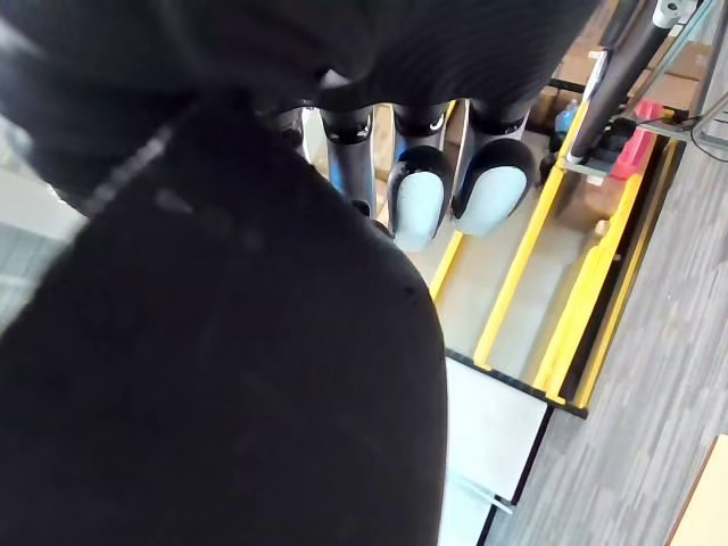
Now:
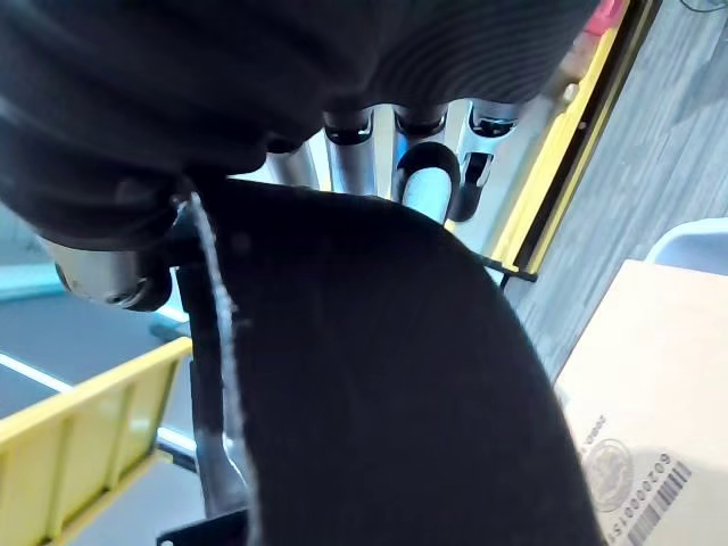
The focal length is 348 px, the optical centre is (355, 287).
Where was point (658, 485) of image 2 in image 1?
out of view
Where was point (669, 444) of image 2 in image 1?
out of view
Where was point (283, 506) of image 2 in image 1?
on the gripper
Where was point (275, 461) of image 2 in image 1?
on the gripper
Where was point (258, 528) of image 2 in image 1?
on the gripper
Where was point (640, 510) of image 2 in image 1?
out of view
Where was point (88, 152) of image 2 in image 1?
on the gripper
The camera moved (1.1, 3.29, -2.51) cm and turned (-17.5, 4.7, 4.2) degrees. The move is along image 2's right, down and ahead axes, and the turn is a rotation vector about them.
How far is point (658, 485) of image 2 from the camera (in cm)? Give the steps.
Same point in image 1: out of view, so can't triangulate
Depth by eye: about 24.0 cm
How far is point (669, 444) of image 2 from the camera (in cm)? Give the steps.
Same point in image 1: out of view, so can't triangulate
Depth by eye: about 24.3 cm
